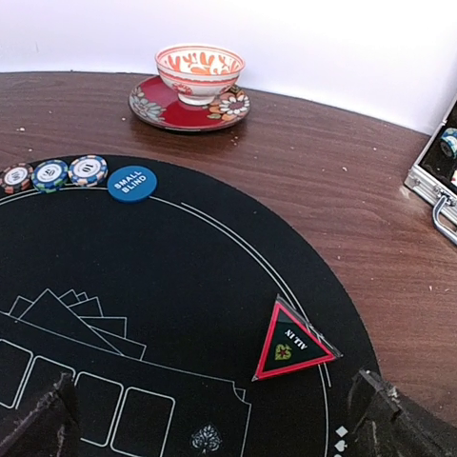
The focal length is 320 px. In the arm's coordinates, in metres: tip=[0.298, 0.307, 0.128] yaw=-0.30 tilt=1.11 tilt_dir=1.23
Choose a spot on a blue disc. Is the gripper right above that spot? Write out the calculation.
Blue disc: pixel (132, 183)
Going straight down, the gripper lands at: (204, 426)
Gap right in the image ≈ -0.071 m
Gap up in the image ≈ 0.209 m
Image right, in the arm's axes = (cos(yaw), sin(yaw)) = (cos(-0.30), sin(-0.30)) = (0.955, -0.296)
Image up, in the arm's axes = (-sin(yaw), cos(yaw)) = (0.296, 0.955)
Move = gap right × image right + gap up × image up = -0.071 × (0.955, -0.296) + 0.209 × (0.296, 0.955) = (-0.006, 0.221) m
Goal = tip + move = (0.298, 0.307) + (-0.006, 0.221) = (0.292, 0.528) m
Distance to move = √((-0.006)² + 0.221²) = 0.221 m
Lined up (within 0.02 m)? 0.221 ≥ 0.02, so no
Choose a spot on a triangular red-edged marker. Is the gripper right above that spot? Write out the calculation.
Triangular red-edged marker: pixel (295, 347)
Going straight down, the gripper lands at: (204, 426)
Gap right in the image ≈ 0.066 m
Gap up in the image ≈ 0.055 m
Image right, in the arm's axes = (cos(yaw), sin(yaw)) = (cos(-0.30), sin(-0.30)) = (0.955, -0.296)
Image up, in the arm's axes = (-sin(yaw), cos(yaw)) = (0.296, 0.955)
Move = gap right × image right + gap up × image up = 0.066 × (0.955, -0.296) + 0.055 × (0.296, 0.955) = (0.079, 0.033) m
Goal = tip + move = (0.298, 0.307) + (0.079, 0.033) = (0.377, 0.340) m
Distance to move = √(0.079² + 0.033²) = 0.086 m
Lined up (within 0.02 m)? 0.086 ≥ 0.02, so no
